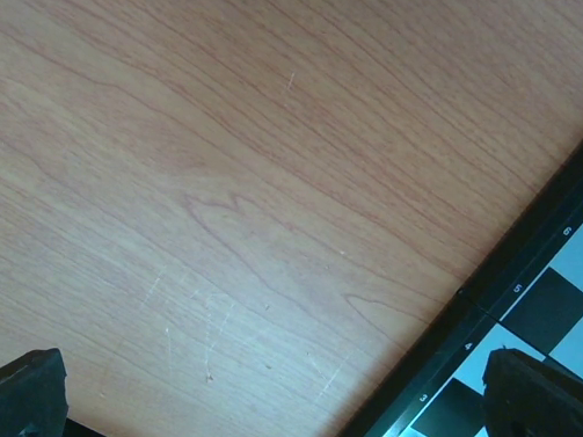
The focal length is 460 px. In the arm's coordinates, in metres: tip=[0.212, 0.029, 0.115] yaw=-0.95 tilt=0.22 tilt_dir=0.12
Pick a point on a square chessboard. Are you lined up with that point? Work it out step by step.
Square chessboard: at (578, 319)
Where the gripper would land: (249, 236)
Error right in the picture ≈ 0.148 m
Error up in the picture ≈ -0.039 m
Picture right, in the arm's axes = (cos(yaw), sin(yaw)) = (cos(-0.95), sin(-0.95)) = (0.582, -0.813)
Picture up, in the arm's axes = (-sin(yaw), cos(yaw)) = (0.813, 0.582)
Move = error right × picture right + error up × picture up = 0.148 × (0.582, -0.813) + (-0.039) × (0.813, 0.582) = (0.054, -0.143) m
Target = tip + move = (0.212, 0.029) + (0.054, -0.143) = (0.266, -0.114) m
Length of the move = √(0.054² + (-0.143)²) = 0.153 m
Lined up (within 0.02 m)? 0.153 ≥ 0.02, so no
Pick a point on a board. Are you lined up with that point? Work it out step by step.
Board: at (558, 296)
Where the gripper would land: (249, 236)
Error right in the picture ≈ 0.135 m
Error up in the picture ≈ -0.028 m
Picture right, in the arm's axes = (cos(yaw), sin(yaw)) = (cos(-0.95), sin(-0.95)) = (0.582, -0.813)
Picture up, in the arm's axes = (-sin(yaw), cos(yaw)) = (0.813, 0.582)
Move = error right × picture right + error up × picture up = 0.135 × (0.582, -0.813) + (-0.028) × (0.813, 0.582) = (0.056, -0.126) m
Target = tip + move = (0.212, 0.029) + (0.056, -0.126) = (0.268, -0.097) m
Length of the move = √(0.056² + (-0.126)²) = 0.138 m
Lined up (within 0.02 m)? 0.138 ≥ 0.02, so no
